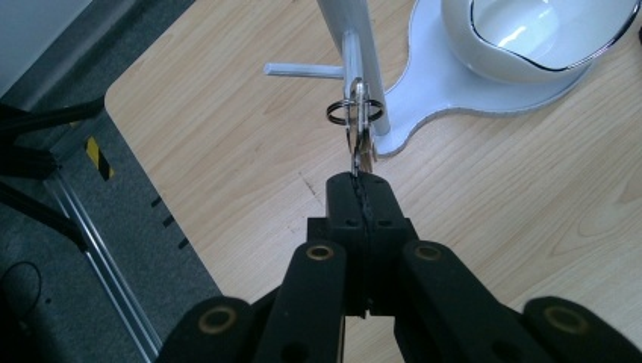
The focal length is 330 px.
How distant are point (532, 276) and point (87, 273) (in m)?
1.34

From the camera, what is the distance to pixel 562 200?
0.943 ft

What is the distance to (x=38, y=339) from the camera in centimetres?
116.4

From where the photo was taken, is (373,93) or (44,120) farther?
(44,120)

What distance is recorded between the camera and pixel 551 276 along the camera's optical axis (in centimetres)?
28.3

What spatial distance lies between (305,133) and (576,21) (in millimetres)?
262

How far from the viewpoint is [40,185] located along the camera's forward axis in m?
1.24

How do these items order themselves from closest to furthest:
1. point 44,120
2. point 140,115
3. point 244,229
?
point 244,229
point 140,115
point 44,120

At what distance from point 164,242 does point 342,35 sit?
1.09 m

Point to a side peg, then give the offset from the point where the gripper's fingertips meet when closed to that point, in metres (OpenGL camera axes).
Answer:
(303, 70), offset (-0.020, 0.074, -0.081)

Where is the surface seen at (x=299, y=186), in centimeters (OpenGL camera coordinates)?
(-2.4, -0.5, -35.0)

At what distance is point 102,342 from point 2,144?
734 mm

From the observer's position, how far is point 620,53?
0.29 meters

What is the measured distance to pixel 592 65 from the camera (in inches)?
11.33

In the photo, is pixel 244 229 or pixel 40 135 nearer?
pixel 244 229

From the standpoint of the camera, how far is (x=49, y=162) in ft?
3.92

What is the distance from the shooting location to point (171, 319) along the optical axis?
3.416 feet

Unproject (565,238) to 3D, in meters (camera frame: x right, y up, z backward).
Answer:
(0.213, -0.049, -0.284)
